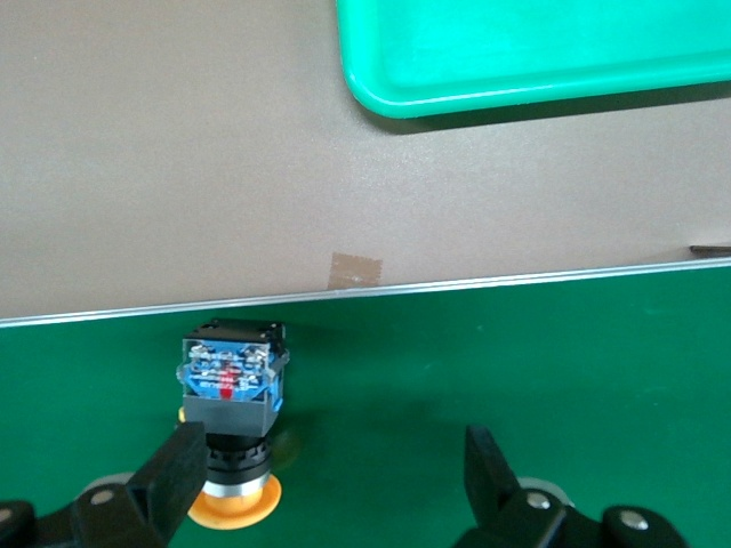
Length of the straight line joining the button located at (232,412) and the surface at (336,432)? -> 5.1 centimetres
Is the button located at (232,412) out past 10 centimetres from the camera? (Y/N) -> Y
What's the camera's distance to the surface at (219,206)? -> 25.9 centimetres
